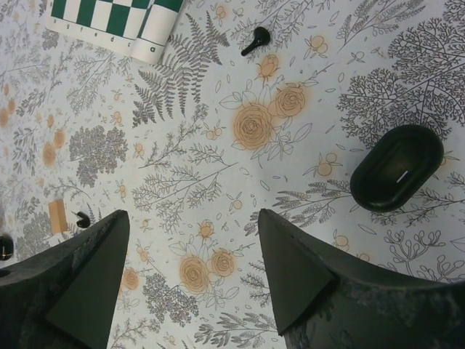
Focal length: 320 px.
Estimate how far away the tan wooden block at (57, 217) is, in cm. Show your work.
Actual size ≈ 4.9 cm
Edge pixels: (55, 200), (60, 232)
Size in pixels = √((60 - 55)² + (232 - 200)²) = 32 px
Depth = focal length · actual size / size in pixels = 320 · 4.9 / 32 = 49.0 cm
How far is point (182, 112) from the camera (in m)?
0.348
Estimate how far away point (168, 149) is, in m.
0.362
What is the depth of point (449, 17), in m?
0.210
